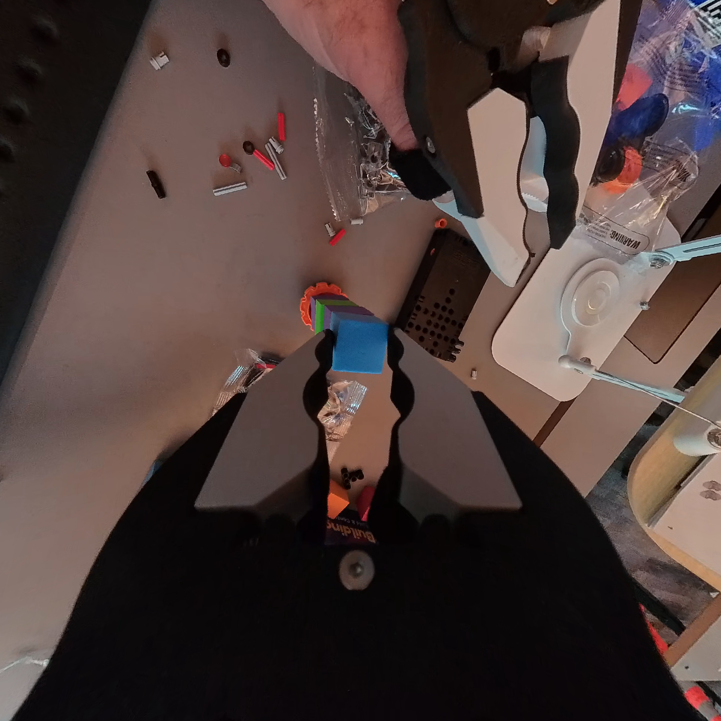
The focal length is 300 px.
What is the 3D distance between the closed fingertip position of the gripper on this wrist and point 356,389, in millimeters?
131

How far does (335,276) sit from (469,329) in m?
0.152

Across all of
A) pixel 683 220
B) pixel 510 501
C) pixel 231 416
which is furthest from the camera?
pixel 683 220

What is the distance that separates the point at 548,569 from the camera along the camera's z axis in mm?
53

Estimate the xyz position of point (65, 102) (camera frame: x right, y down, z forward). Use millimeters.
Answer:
(-165, -145, 170)

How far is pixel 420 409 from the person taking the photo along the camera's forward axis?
87mm

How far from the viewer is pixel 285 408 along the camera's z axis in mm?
87

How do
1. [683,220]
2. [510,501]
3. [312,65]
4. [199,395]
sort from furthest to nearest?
[683,220] > [199,395] > [312,65] > [510,501]

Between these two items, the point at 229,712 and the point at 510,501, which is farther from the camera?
the point at 510,501

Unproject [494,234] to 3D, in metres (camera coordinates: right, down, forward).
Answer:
(0.063, -0.059, 0.142)

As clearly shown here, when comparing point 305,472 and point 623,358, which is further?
point 623,358

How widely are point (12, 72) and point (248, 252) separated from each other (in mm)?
140

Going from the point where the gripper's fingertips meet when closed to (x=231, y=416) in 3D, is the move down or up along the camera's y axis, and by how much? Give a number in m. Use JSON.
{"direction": "down", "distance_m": 0.030}

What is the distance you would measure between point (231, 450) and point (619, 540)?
9.473ft

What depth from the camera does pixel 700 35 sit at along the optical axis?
252mm

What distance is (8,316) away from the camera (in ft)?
0.647

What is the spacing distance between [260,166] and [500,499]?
0.833ft

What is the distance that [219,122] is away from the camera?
0.206 meters

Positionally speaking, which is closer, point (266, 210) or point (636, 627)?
point (636, 627)

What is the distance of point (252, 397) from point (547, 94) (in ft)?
0.546

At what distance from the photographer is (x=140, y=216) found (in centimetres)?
21.1

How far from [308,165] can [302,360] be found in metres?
0.191

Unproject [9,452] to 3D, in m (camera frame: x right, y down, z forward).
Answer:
(-0.275, 0.072, 0.236)

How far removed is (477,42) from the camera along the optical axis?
3.69 inches

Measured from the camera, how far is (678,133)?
0.272 m

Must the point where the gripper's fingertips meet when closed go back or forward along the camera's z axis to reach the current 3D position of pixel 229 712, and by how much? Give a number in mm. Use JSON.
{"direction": "back", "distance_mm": 116}

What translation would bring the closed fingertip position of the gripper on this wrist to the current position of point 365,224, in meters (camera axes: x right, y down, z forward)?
(0.004, -0.099, 0.102)
